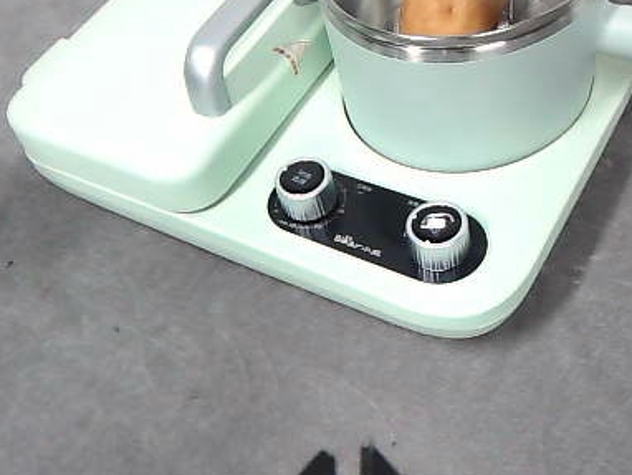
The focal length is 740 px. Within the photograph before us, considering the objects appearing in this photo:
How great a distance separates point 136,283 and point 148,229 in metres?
0.05

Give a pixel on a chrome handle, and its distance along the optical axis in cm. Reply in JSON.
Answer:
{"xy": [234, 28], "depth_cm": 44.3}

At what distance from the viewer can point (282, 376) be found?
1.429ft

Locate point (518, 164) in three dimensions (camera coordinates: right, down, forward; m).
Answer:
(0.116, -0.042, 0.428)

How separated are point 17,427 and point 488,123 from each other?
328 millimetres

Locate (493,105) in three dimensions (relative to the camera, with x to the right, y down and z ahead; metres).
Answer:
(0.093, -0.069, 0.393)

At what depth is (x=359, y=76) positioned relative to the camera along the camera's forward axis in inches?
16.33

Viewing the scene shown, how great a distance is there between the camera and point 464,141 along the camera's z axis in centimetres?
41.3

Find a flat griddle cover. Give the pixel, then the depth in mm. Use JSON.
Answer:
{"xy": [134, 101], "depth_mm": 474}

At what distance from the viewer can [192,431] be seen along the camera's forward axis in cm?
42.5

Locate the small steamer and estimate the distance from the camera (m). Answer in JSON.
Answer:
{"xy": [472, 96], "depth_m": 0.388}

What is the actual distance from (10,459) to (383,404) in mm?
222

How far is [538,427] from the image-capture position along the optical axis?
38.5 centimetres

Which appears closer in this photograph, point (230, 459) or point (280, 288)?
point (230, 459)

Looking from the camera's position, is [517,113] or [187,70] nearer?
[517,113]

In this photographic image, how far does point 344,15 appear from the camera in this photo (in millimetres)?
391

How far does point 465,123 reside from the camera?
40.2 cm

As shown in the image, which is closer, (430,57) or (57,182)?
(430,57)

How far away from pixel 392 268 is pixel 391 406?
3.09 inches

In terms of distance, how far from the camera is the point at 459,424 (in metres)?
0.40
